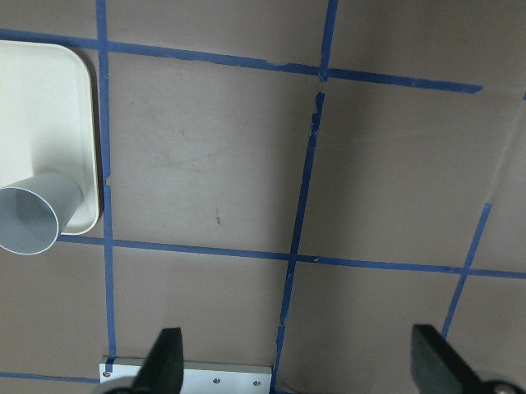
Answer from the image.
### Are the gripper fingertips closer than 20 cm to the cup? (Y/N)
N

